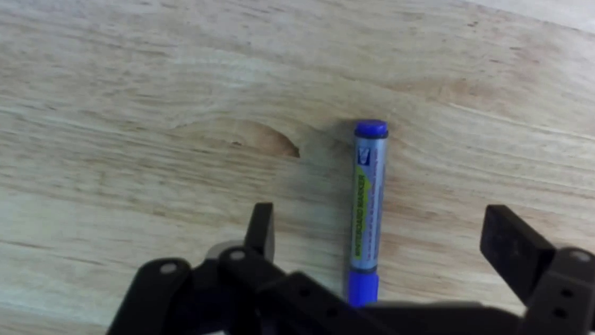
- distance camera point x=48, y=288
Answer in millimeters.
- approx. 271 millimeters
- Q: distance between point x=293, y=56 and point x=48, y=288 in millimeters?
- approx. 229 millimeters
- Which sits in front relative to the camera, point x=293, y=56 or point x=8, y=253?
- point x=293, y=56
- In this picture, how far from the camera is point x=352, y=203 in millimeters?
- approx. 232 millimeters
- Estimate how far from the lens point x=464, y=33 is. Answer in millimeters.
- approx. 208 millimeters
